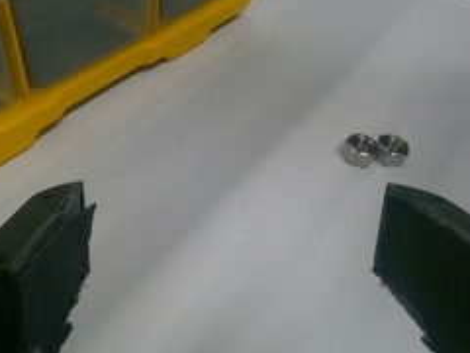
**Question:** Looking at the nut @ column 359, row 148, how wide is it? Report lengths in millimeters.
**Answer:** 24 millimeters

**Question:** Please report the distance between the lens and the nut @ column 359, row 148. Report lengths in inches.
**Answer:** 11.3 inches

